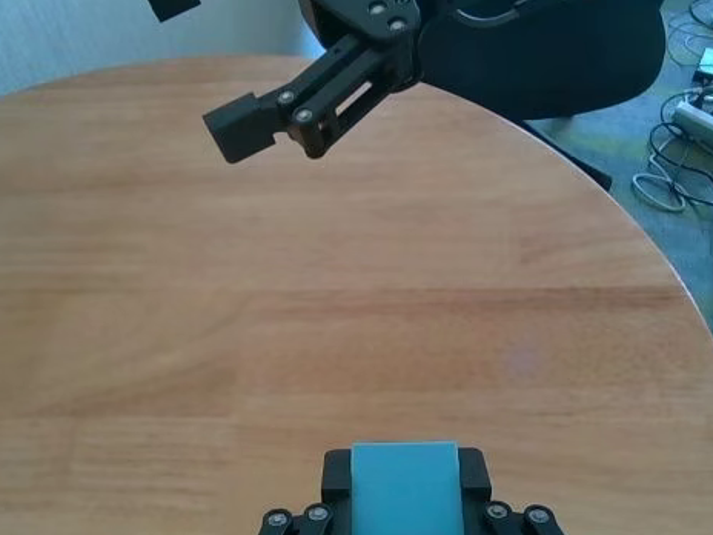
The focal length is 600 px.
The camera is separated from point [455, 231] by 0.354 m.
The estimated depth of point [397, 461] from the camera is 0.161 m.
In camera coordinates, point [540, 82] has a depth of 1.077 m.
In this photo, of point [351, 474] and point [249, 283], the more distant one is point [249, 283].
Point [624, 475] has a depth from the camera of 0.256 m.
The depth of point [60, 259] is 0.356 m.
